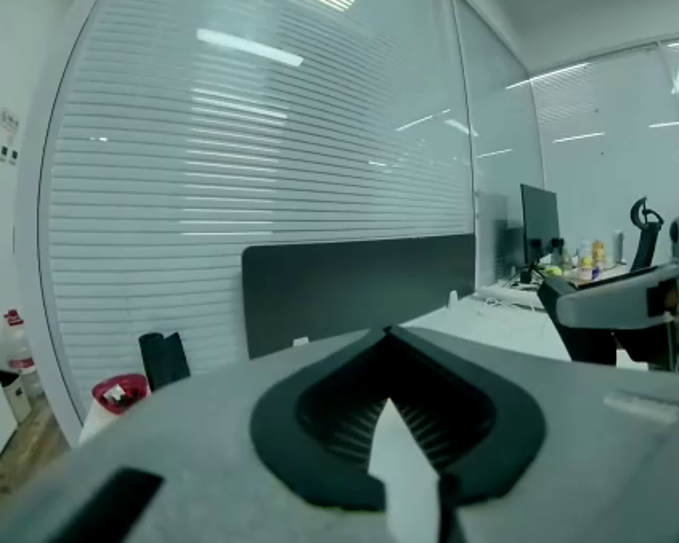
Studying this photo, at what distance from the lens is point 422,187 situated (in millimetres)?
698

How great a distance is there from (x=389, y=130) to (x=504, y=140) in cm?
85.2

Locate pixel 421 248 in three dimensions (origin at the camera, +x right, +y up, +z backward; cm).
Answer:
(23.4, 6.2, -67.0)

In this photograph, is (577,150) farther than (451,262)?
Yes

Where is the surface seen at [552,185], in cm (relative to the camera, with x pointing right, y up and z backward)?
(156.9, 55.8, -129.5)

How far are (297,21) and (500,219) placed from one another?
1.133 metres

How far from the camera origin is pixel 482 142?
2.764 ft

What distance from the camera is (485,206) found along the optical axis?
0.901 meters

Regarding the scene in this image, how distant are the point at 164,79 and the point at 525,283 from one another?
128.2cm

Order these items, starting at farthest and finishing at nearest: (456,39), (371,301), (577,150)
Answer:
(577,150) → (456,39) → (371,301)

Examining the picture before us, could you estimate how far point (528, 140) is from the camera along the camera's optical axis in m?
1.145

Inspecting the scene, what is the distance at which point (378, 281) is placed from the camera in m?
0.606

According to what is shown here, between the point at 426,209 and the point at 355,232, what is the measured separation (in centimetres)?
27.8

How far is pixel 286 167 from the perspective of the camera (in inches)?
19.15

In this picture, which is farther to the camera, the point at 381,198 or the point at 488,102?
the point at 488,102

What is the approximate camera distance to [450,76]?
2.293 ft

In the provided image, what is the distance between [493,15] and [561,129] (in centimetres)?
98.9

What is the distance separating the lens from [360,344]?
0.337ft

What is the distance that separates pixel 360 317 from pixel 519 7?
273.5 cm

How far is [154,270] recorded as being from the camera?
401 millimetres

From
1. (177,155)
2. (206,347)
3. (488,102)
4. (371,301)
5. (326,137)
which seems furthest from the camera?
(488,102)

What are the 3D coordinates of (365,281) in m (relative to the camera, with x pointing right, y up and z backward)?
(0.061, -0.026, -0.585)

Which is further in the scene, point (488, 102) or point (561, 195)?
point (561, 195)
